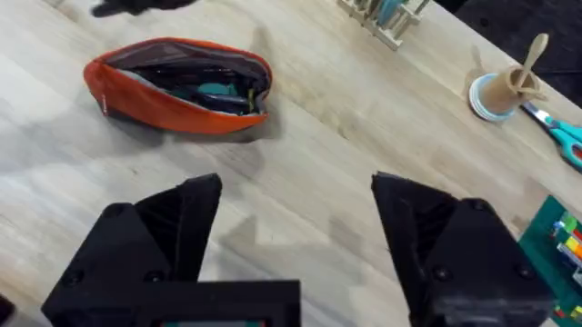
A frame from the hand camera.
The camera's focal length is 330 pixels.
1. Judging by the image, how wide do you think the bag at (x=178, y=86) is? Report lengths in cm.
11
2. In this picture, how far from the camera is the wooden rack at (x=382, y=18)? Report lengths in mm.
509
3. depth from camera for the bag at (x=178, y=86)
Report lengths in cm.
44
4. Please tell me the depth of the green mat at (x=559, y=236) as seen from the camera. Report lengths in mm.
518
